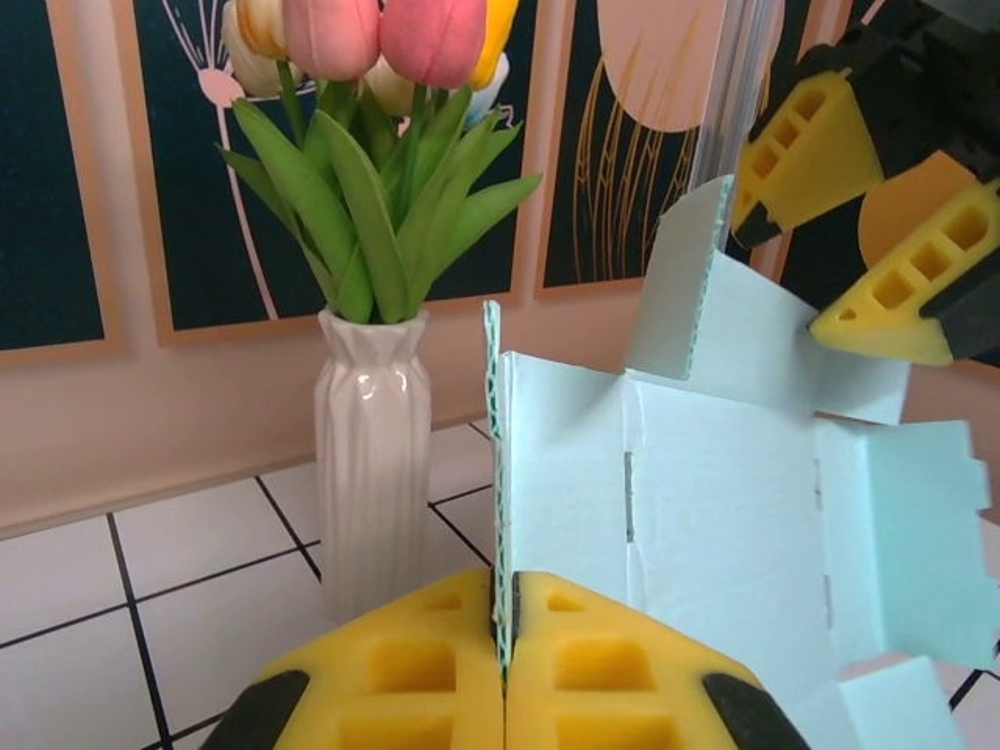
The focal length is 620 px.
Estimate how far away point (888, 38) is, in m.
0.203
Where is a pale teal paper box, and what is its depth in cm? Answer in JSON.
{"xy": [685, 485], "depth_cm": 15.4}
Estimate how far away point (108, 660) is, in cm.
31.7
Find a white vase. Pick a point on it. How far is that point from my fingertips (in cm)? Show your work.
Where the fingertips would meet: at (506, 603), depth ≈ 9.4 cm
White vase: at (372, 389), depth ≈ 29.0 cm
Forward = object depth - fingertip depth = 29.0 - 9.4 = 19.6 cm
Right of the fingertips ≈ -6.0 cm
Down from the fingertips ≈ -2.9 cm
Total distance = √(forward² + right² + down²) = √(19.6² + (-6.0)² + (-2.9)²) = 20.7 cm
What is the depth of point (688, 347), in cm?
11.1
